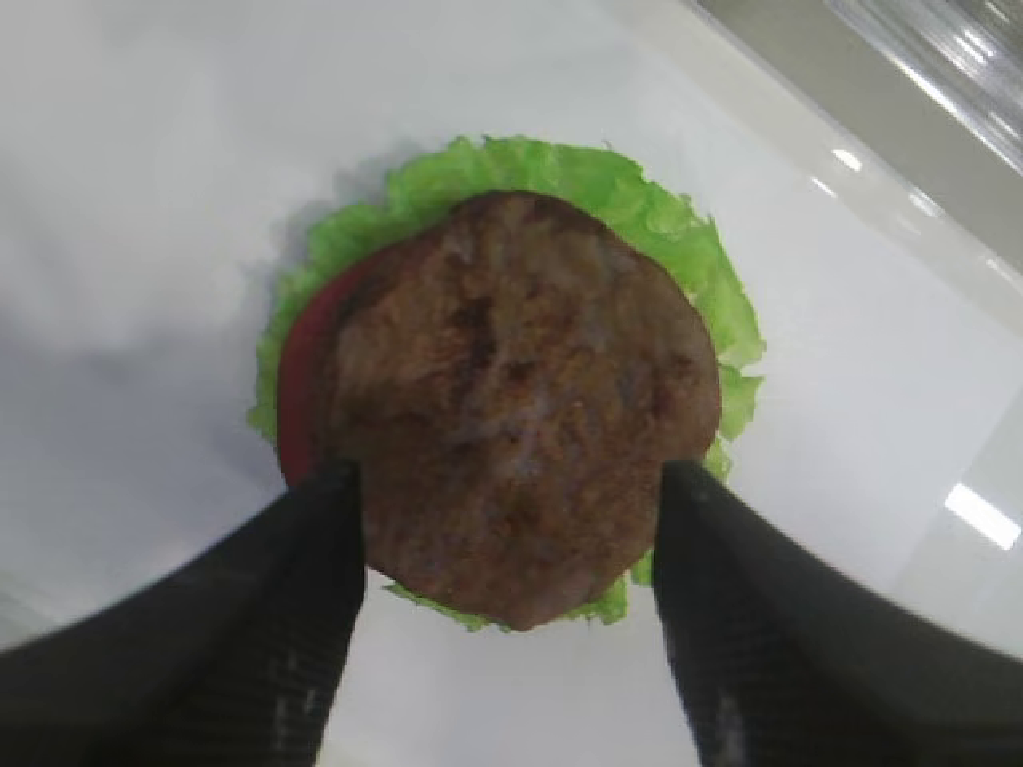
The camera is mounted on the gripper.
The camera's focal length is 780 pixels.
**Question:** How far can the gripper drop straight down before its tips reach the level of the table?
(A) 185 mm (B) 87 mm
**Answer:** B

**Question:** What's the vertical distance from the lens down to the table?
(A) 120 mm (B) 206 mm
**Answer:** B

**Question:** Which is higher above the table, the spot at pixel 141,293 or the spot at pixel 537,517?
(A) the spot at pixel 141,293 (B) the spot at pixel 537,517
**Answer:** B

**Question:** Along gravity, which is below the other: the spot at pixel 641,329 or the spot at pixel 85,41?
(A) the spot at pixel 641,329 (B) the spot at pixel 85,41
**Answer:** B

